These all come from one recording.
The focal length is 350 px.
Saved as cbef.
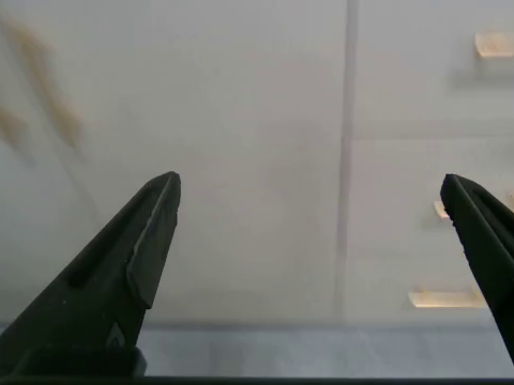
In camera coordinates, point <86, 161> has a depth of 557mm.
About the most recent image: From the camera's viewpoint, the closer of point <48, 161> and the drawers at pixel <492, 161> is the drawers at pixel <492, 161>.
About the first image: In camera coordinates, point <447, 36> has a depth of 376mm.
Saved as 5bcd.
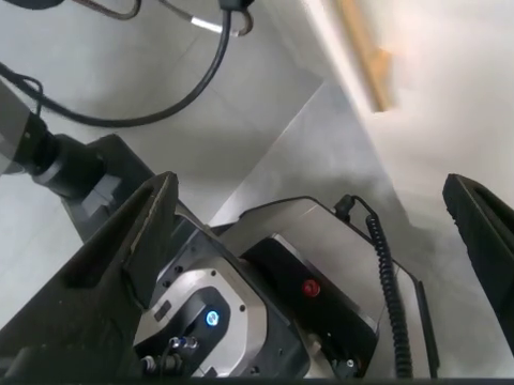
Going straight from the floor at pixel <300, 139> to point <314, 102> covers 116mm.
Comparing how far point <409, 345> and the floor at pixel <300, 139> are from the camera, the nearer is point <409, 345>.
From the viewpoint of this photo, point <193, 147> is 974mm away.
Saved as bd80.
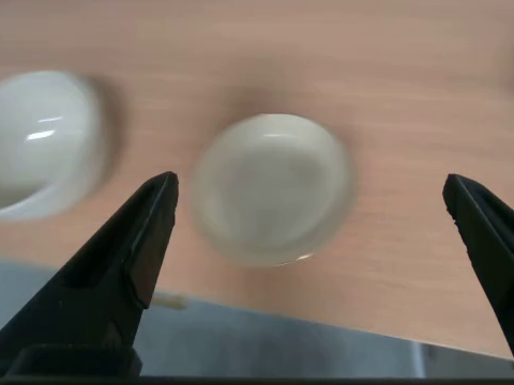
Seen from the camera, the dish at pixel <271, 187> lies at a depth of 350mm.
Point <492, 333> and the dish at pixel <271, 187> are 224mm apart.
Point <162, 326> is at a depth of 1130mm.
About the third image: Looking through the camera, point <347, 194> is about 313mm away.
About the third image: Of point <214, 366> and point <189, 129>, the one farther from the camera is point <214, 366>.
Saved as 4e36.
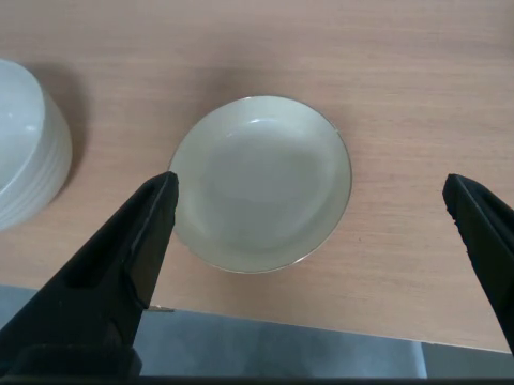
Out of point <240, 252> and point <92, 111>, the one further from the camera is point <92, 111>.
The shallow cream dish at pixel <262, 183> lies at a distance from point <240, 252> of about 67mm.
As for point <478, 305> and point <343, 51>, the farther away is point <343, 51>.
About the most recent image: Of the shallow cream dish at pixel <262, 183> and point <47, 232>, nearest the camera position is the shallow cream dish at pixel <262, 183>.
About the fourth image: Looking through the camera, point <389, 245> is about 272mm away.
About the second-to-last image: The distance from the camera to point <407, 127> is 340mm.
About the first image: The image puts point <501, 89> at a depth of 405mm.
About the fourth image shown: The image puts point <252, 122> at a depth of 322mm.
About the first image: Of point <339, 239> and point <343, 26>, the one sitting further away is point <339, 239>.
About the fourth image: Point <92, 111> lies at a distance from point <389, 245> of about 331mm.
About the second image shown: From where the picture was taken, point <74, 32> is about 673mm away.
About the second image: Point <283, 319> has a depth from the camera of 418mm.
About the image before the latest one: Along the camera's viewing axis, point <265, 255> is 309mm out.
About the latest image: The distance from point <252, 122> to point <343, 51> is 117mm.
